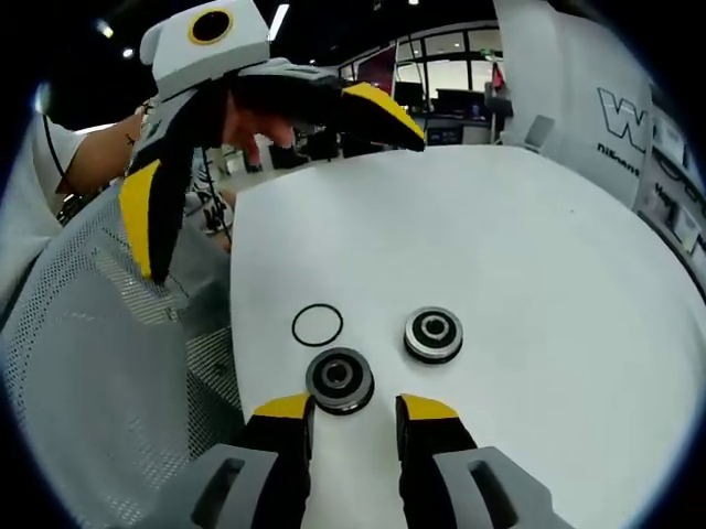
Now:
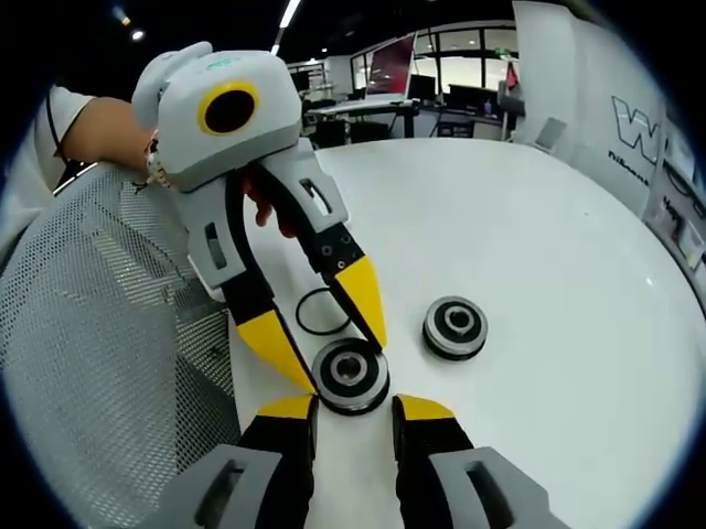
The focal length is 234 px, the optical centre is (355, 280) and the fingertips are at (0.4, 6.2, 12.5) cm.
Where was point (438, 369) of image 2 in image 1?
[419, 372]
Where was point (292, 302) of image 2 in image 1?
[289, 317]
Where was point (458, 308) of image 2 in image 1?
[434, 317]
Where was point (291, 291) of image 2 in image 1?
[288, 307]
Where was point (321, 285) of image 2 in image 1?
[314, 302]
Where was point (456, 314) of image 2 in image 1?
[432, 323]
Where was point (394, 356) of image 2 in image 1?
[378, 362]
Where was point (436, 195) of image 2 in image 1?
[420, 207]
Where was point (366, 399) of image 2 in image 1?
[355, 400]
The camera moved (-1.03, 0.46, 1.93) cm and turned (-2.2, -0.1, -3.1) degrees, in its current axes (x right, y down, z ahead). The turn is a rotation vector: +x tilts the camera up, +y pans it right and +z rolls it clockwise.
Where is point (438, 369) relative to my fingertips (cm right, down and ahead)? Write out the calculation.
Same point in image 1: (419, 372)
Lens distortion: too large to triangulate
Estimated depth: about 13.2 cm
Right of the camera: about 5.2 cm
Down from the camera: about 5.6 cm
From the fingertips = (right, down, depth) - fingertips = (5.2, 5.6, 13.2) - (0.4, 6.2, 12.5) = (4.8, -0.6, 0.7) cm
Would the fingertips close on that exact spot? maybe
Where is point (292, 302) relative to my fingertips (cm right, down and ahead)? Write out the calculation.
Same point in image 1: (289, 317)
Lens distortion: small
Corrected for the turn = (289, 317) rotated by (2.2, 0.1, 3.1) degrees = (288, 304)
Disparity in x = 288 - 292 = -4 px, too small to triangulate
Estimated depth: about 17.9 cm
Right of the camera: about -5.0 cm
Down from the camera: about 1.7 cm
From the fingertips = (right, down, depth) - fingertips = (-5.0, 1.7, 17.9) - (0.4, 6.2, 12.5) = (-5.4, -4.5, 5.4) cm
Would the fingertips close on that exact spot? no
